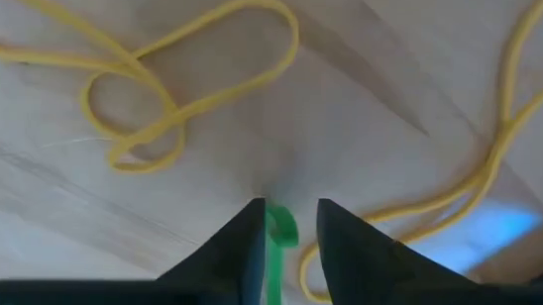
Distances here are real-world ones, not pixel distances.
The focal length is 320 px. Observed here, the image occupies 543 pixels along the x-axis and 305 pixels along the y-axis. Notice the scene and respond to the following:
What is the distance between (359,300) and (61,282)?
61mm

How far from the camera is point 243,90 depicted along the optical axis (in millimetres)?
86

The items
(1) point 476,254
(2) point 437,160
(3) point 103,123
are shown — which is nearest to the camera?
(3) point 103,123

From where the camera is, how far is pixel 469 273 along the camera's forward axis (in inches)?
5.84

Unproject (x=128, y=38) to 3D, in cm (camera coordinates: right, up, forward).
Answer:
(-3.4, 2.7, 7.5)

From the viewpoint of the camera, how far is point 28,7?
0.226 feet

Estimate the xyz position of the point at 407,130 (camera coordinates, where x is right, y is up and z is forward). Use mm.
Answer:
(42, 7, 101)

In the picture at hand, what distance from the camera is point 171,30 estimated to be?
0.248 feet

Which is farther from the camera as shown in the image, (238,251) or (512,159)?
(512,159)

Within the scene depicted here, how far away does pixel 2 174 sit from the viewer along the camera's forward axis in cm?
9.0

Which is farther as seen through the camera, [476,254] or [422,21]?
[476,254]

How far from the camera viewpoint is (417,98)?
9.5 centimetres

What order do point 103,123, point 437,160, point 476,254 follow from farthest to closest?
point 476,254
point 437,160
point 103,123

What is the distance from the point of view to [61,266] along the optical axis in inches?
4.44

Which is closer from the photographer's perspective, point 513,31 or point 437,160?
point 513,31

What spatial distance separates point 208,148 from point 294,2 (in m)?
0.046

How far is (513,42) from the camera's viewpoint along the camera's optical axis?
0.292 feet

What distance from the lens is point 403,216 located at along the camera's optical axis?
0.395ft

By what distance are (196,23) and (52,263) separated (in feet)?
0.328

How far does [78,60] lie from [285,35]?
5.1cm

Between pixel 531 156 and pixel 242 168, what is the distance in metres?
0.100

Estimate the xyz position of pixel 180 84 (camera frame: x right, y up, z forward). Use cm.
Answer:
(-2.4, 1.8, 8.3)

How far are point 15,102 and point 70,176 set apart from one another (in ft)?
0.082
